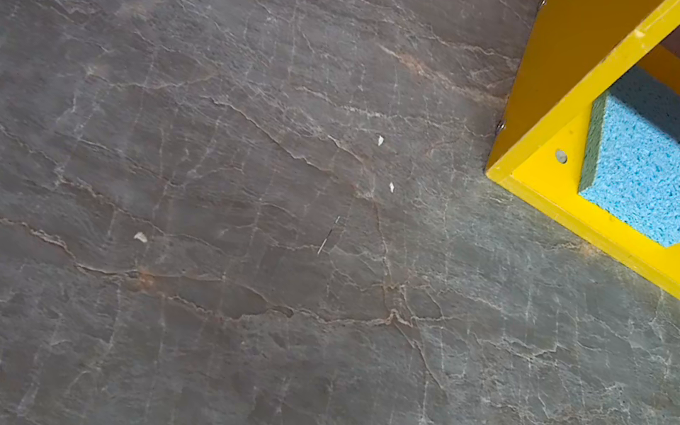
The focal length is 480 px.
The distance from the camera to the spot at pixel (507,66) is 35.5 cm.
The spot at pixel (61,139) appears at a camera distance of 24.4 cm.
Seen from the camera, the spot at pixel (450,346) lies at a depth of 25.5 cm.
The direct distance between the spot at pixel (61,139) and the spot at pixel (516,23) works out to 31.6 cm.
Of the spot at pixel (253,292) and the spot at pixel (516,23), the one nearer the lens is the spot at pixel (253,292).
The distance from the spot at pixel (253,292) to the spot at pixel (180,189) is 6.1 cm.
